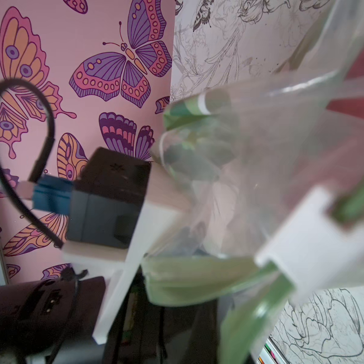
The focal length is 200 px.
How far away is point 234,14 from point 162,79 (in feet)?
1.08

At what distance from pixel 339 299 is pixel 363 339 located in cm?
3.1

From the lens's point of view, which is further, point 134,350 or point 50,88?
point 50,88

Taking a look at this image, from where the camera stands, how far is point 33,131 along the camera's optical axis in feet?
1.71

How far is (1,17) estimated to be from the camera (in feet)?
1.44

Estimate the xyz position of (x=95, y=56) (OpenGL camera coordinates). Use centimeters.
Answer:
(-19.4, 27.2, -50.7)

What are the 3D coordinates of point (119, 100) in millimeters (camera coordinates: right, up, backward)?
(-155, 198, -560)

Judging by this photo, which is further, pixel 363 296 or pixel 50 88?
pixel 50 88

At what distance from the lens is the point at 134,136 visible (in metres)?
0.61

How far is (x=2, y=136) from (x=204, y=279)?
22.90 inches

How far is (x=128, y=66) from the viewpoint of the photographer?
539 mm

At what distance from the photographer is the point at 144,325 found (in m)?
0.12

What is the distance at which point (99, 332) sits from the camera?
0.12m

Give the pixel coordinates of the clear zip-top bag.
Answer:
(276,141)

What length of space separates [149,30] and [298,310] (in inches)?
24.26

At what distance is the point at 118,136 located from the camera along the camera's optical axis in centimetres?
59.4

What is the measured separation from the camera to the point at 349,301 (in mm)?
163

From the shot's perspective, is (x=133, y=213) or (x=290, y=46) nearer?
(x=133, y=213)
